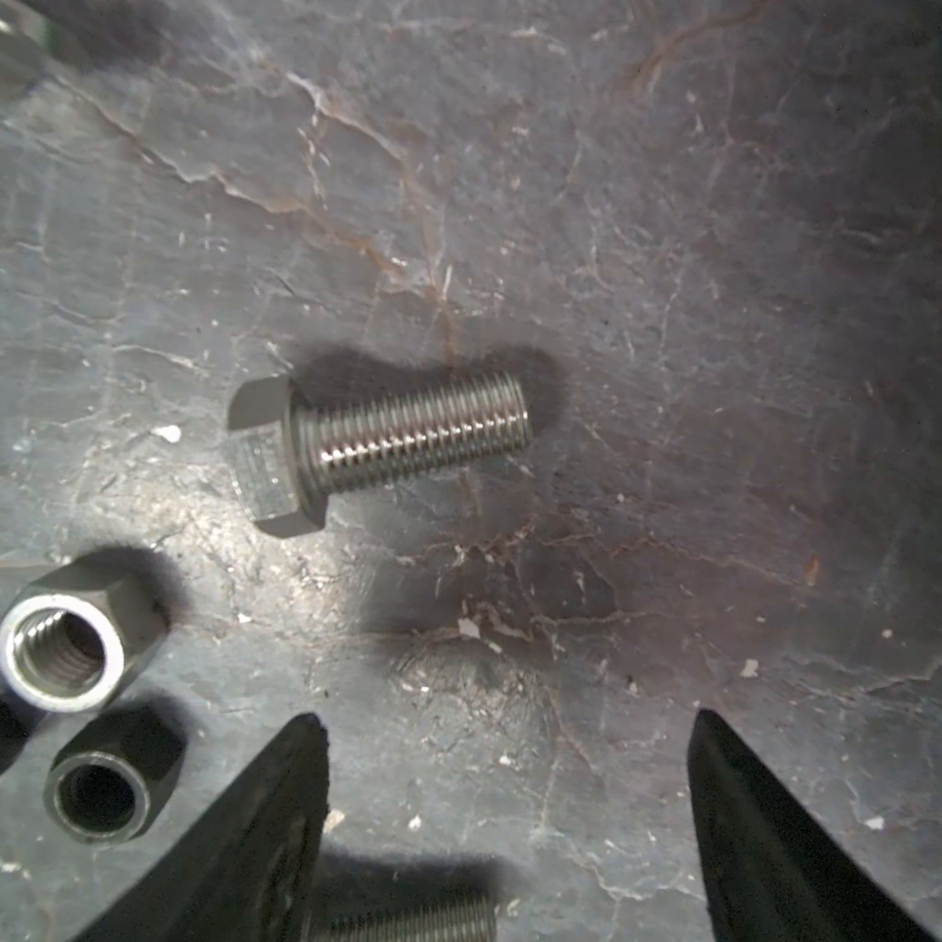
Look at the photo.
Query: In pixel coordinates, is x of the silver nut at x=59, y=653 minus x of the silver bolt at x=388, y=441 positive or negative?
Result: negative
Query: Sliding the camera sideways to centre the silver nut at x=59, y=653, which way should it move, right or left?
Result: left
Query: Which should a helper touch first if told to work through the objects from left to right in this photo, the black nut at x=98, y=786 or the silver bolt at x=388, y=441?
Result: the black nut
